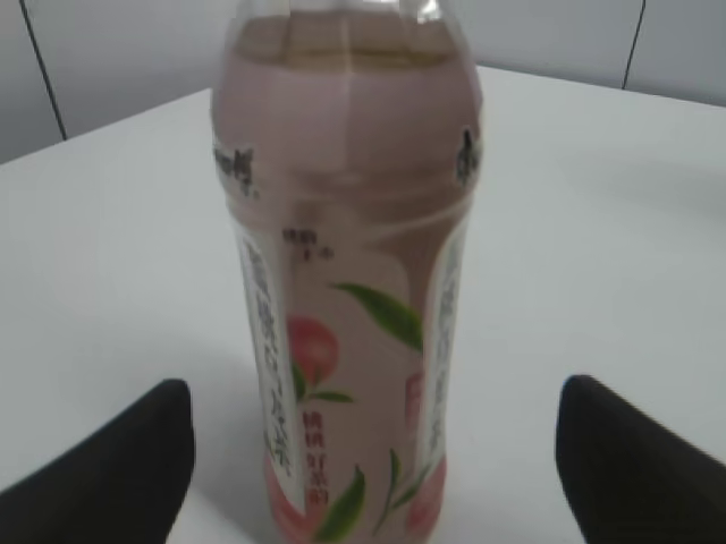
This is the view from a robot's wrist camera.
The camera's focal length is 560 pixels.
[INFO] nearer to lens (the surface at [194, 364] / the surface at [480, 44]): The surface at [194, 364]
[INFO] nearer to lens (the surface at [556, 158] / the surface at [150, 66]): The surface at [556, 158]
[INFO] nearer to lens (the surface at [419, 491] / the surface at [107, 42]): The surface at [419, 491]
[INFO] the surface at [6, 181] observed depth: 43.0 cm
[INFO] straight-line distance the surface at [150, 66] to the surface at [480, 44]: 39.4 cm
[INFO] real distance the surface at [419, 491] to the surface at [556, 158]: 35.9 cm
